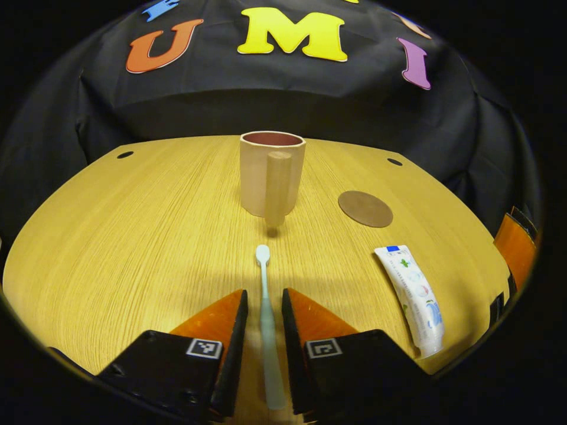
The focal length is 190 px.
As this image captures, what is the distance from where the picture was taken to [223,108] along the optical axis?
47.2cm

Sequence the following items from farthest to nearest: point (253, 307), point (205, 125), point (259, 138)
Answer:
point (205, 125)
point (259, 138)
point (253, 307)

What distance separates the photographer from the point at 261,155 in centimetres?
18.9

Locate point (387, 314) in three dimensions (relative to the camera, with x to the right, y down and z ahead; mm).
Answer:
(106, 112, 141)

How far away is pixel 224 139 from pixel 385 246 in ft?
1.714

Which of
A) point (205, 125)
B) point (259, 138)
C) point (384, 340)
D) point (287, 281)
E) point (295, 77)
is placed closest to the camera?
point (384, 340)

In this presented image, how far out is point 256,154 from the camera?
19.0cm

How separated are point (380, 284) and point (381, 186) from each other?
25.7 cm

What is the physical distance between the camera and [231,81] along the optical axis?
41.5 cm

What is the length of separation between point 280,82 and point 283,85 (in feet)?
0.050

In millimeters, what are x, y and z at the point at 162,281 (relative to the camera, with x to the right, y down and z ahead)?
(-114, 76, 143)

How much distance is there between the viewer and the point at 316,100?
47.7 centimetres

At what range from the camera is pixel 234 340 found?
0.242 ft

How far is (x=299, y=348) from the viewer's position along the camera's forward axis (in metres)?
0.070

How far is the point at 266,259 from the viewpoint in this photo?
177 millimetres

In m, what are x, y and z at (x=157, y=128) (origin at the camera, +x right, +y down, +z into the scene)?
(-0.414, -0.327, 0.472)

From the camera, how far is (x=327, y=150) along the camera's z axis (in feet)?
1.616

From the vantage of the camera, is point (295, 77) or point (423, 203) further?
point (295, 77)

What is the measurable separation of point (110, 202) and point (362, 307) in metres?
0.393

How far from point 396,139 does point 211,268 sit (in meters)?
0.745

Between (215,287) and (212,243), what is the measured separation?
0.195ft

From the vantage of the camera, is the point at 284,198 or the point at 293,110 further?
the point at 293,110

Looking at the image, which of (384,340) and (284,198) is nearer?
(384,340)
